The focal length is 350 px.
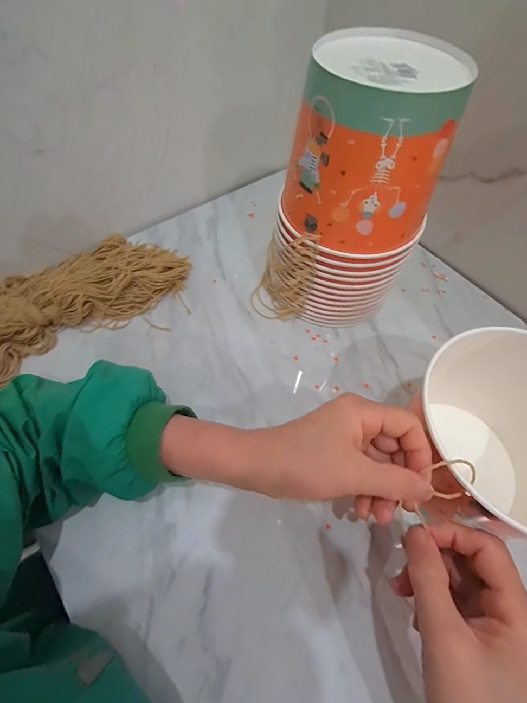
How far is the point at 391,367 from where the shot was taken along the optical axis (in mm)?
429

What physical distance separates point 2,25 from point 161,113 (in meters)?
0.165

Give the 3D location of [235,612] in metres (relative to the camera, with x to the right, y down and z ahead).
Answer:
(-0.024, 0.223, 0.298)

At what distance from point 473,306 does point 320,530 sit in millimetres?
367

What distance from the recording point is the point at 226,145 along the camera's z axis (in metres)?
0.520

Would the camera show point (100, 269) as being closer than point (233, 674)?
No

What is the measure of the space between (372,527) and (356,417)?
0.165 m

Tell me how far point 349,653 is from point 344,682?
18 millimetres

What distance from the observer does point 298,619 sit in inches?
11.68

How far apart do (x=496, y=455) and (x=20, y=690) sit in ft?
1.386

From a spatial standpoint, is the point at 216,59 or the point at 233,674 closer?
the point at 233,674

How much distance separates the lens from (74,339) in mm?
429

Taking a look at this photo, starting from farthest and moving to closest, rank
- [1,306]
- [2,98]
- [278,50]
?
[278,50] → [1,306] → [2,98]

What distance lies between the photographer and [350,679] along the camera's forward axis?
0.276 meters

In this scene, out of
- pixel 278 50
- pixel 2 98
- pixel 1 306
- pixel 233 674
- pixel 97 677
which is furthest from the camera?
pixel 278 50

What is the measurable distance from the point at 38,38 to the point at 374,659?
24.17 inches

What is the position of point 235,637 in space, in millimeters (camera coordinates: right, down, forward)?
(-23, 237, 289)

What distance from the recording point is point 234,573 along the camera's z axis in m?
0.312

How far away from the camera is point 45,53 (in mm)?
329

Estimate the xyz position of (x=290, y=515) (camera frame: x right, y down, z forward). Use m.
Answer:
(0.026, 0.157, 0.335)

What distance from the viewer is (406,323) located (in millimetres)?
468

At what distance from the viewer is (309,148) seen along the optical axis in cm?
30.3

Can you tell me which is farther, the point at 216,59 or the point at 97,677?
the point at 216,59
